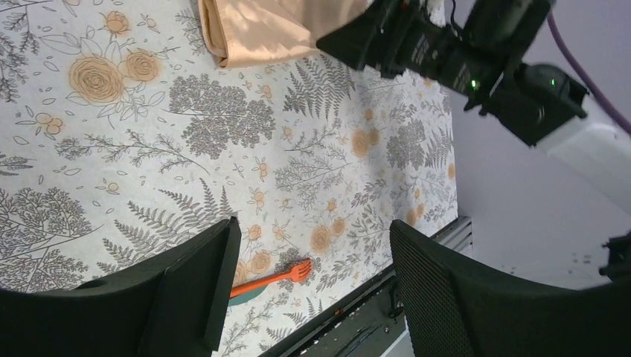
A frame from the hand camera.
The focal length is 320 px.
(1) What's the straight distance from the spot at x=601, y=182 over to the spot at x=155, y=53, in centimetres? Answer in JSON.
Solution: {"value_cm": 47}
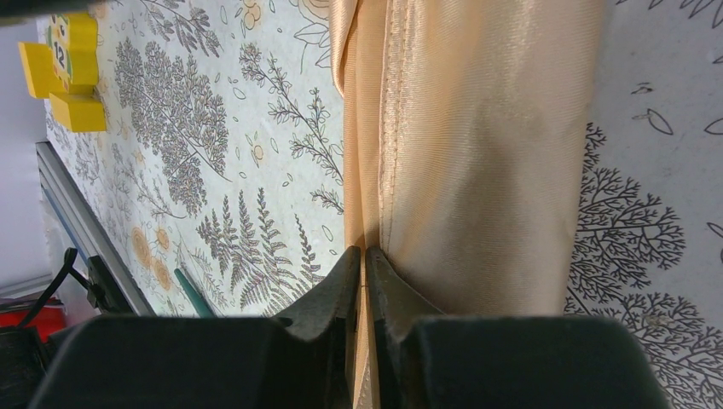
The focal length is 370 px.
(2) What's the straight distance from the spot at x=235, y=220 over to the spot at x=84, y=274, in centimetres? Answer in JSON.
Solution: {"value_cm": 37}
